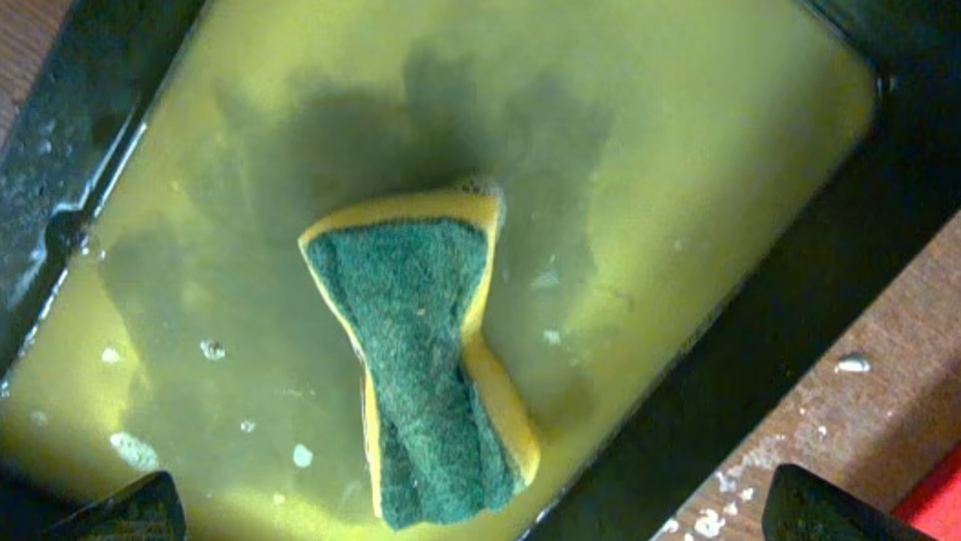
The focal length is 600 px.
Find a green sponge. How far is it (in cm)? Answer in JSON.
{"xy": [397, 253], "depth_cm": 14.7}
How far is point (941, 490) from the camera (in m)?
0.207
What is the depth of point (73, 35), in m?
0.122
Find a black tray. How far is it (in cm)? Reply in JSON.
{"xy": [945, 50], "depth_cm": 14.4}
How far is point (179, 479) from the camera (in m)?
0.196
